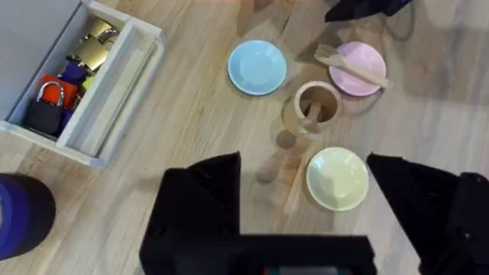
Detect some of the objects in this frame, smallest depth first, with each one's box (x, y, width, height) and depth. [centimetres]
1. blue black cylinder: [0, 173, 56, 87]; 28.2 cm
2. wooden cup: [283, 81, 59, 58]; 31.6 cm
3. black padlock: [23, 81, 41, 54]; 32.0 cm
4. red padlock: [41, 75, 37, 34]; 32.6 cm
5. white wooden box: [0, 2, 166, 165]; 34.1 cm
6. brass padlock: [73, 37, 35, 34]; 34.4 cm
7. yellow plate: [306, 147, 63, 64]; 35.5 cm
8. brass padlock: [89, 18, 24, 21]; 35.9 cm
9. blue plate: [228, 40, 59, 55]; 37.9 cm
10. pink plate: [329, 42, 58, 54]; 38.8 cm

